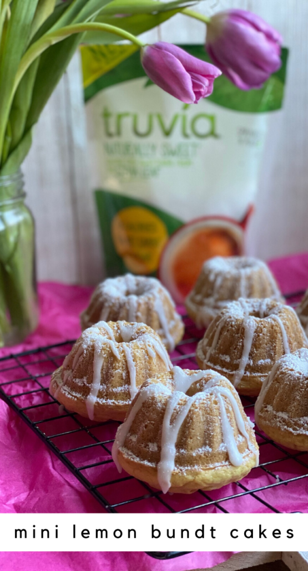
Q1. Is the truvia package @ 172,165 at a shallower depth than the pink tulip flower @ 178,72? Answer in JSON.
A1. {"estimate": false}

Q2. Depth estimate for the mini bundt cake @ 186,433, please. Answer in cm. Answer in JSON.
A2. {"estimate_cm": 63.1}

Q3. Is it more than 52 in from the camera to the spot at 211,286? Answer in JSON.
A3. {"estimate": false}

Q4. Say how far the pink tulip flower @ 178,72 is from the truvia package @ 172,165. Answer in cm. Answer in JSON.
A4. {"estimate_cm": 30.8}

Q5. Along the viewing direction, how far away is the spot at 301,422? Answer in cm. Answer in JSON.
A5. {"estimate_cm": 66.8}

